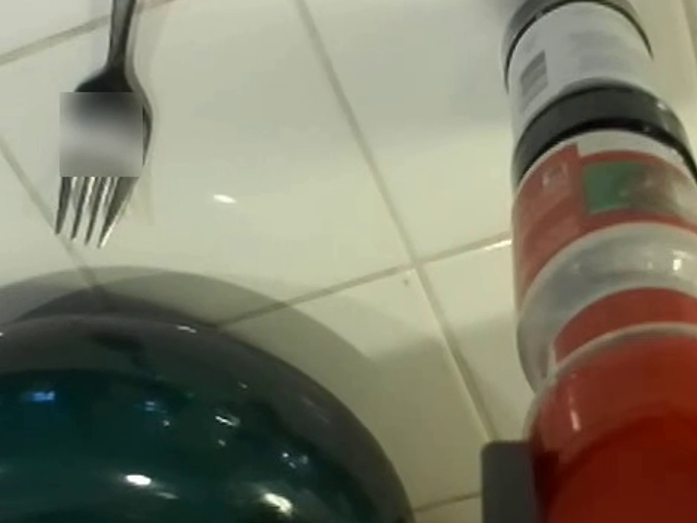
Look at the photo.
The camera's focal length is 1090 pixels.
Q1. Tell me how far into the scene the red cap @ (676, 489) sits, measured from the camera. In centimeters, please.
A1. About 14.5 cm from the camera.

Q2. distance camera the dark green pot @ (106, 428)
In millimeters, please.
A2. The depth is 349 mm.

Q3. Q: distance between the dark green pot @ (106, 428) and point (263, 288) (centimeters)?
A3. Roughly 7.8 cm.

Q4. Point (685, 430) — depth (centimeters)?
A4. Looks like 14.3 cm.

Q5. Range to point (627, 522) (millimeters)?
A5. About 148 mm.

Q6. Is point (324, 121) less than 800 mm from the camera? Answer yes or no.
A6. Yes

